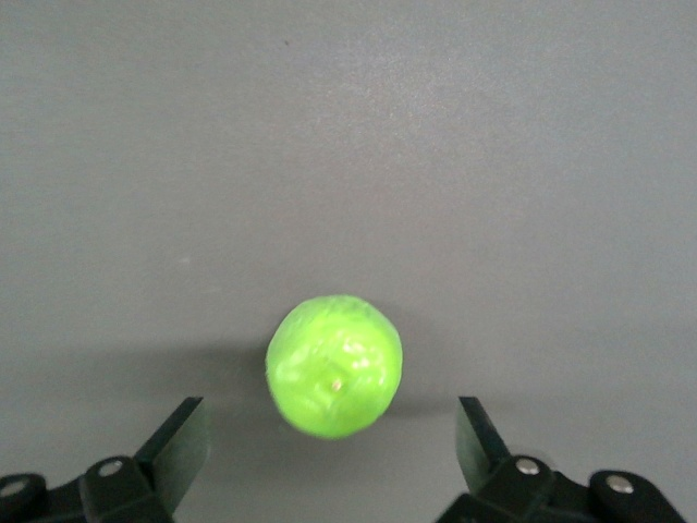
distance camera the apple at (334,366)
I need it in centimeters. 20.0 cm
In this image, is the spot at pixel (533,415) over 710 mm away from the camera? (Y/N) N
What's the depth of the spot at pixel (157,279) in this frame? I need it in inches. 10.2 in
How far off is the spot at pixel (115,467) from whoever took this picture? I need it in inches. 4.2 in
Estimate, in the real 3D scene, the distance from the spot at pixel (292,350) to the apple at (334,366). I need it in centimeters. 2.3 cm
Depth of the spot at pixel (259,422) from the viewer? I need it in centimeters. 27.2 cm
